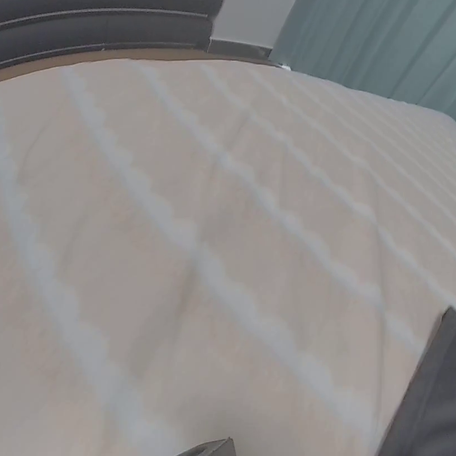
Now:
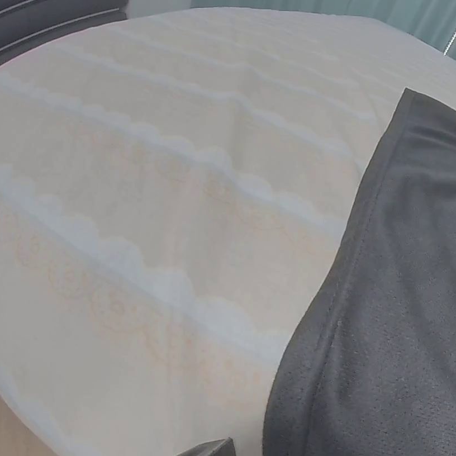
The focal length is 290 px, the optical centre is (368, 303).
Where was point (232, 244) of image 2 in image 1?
out of view
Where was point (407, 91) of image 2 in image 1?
[451, 310]
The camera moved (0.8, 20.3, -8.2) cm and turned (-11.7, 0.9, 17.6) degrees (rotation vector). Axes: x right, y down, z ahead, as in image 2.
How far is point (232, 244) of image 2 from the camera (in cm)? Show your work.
In image 1: out of view, so can't triangulate
Depth ≈ 12.5 cm
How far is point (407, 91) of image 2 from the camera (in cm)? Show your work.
In image 1: (451, 310)
Lens distortion: too large to triangulate
Depth ≈ 31.1 cm
